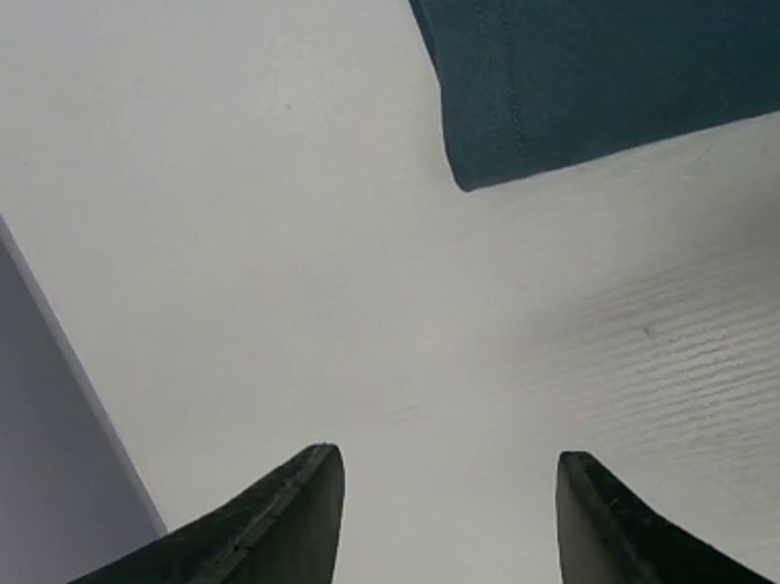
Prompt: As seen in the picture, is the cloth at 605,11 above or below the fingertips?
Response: above

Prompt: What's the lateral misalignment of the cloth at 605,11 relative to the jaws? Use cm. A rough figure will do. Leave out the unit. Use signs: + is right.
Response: 4

